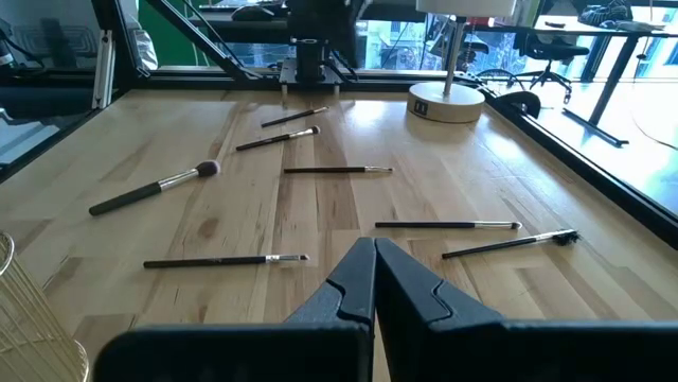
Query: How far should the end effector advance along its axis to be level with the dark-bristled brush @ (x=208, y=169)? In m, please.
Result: 0.306 metres.
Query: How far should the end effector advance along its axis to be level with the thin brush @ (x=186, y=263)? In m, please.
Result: 0.163 metres.
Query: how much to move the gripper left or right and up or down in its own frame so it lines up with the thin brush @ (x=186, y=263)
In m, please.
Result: 0.150 metres to the left, 0.109 metres down.
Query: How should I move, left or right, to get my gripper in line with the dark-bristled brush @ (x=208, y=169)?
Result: Left.
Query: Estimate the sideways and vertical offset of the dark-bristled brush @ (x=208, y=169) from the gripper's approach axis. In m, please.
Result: 0.179 metres to the left, 0.066 metres down.
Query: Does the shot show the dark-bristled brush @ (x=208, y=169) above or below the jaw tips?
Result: Above.
